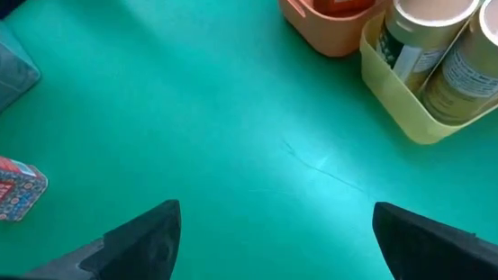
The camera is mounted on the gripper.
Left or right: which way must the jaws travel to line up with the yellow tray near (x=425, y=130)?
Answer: right
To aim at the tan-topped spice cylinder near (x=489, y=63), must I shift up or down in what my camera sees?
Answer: up
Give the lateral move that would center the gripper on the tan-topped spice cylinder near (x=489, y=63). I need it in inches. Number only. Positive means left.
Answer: -6.2
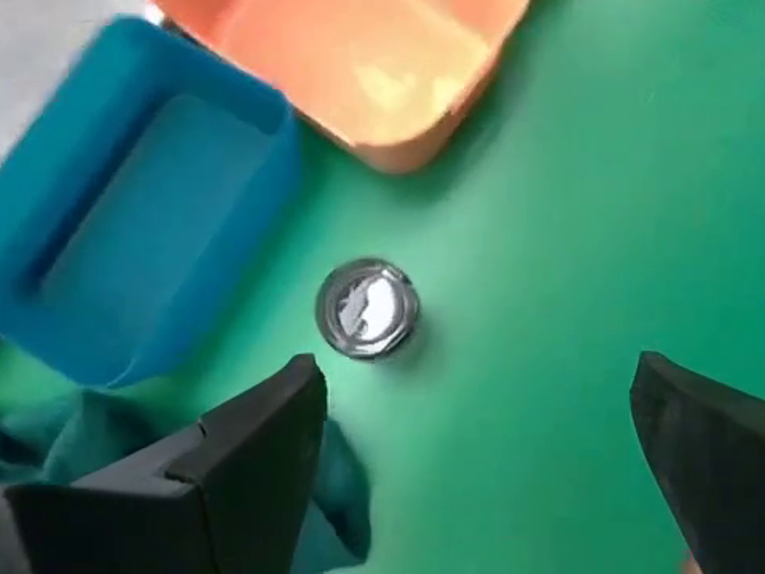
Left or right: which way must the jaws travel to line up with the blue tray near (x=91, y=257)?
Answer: left
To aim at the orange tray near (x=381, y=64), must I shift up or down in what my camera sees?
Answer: up
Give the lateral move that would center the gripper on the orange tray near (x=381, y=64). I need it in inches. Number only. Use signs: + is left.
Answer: 1.8
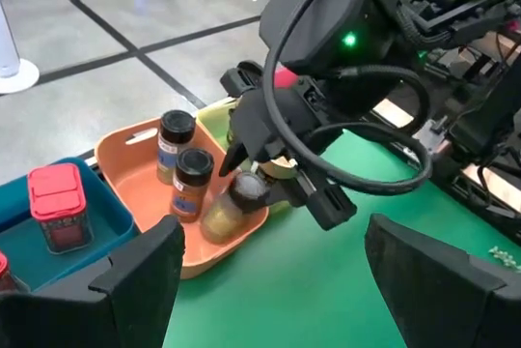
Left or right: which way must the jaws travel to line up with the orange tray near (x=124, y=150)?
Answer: left
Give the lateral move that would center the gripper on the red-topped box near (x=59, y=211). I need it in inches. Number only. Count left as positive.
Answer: 7.7
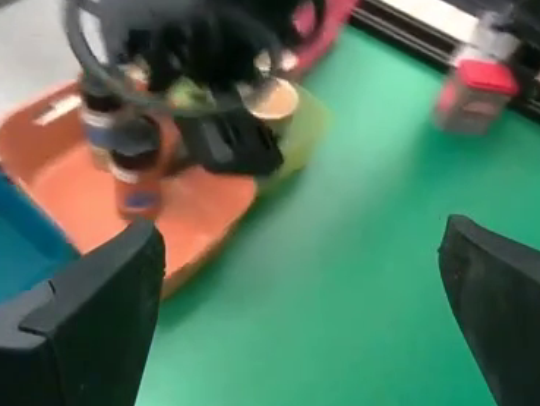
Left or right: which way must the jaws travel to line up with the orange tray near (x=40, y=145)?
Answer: left
